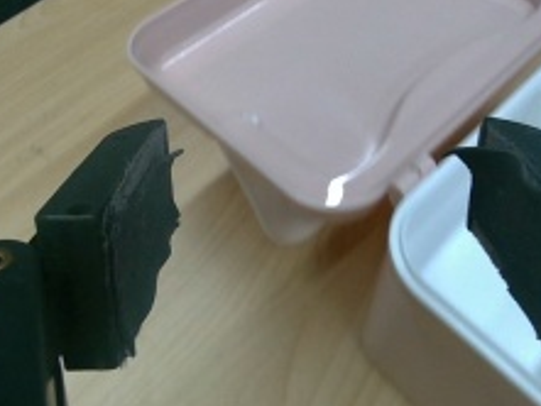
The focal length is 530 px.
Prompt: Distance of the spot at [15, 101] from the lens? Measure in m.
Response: 0.389 metres

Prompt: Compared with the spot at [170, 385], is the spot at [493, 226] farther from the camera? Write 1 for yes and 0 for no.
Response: 0

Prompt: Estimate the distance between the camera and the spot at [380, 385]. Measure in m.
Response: 0.284 metres

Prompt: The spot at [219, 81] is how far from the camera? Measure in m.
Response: 0.278 metres

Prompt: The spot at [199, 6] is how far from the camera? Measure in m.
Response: 0.286 metres

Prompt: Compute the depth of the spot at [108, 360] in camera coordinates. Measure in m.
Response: 0.083 metres

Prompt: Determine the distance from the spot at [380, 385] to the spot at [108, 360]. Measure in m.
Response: 0.229 metres

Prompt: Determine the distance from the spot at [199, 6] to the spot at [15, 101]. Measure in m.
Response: 0.182 metres

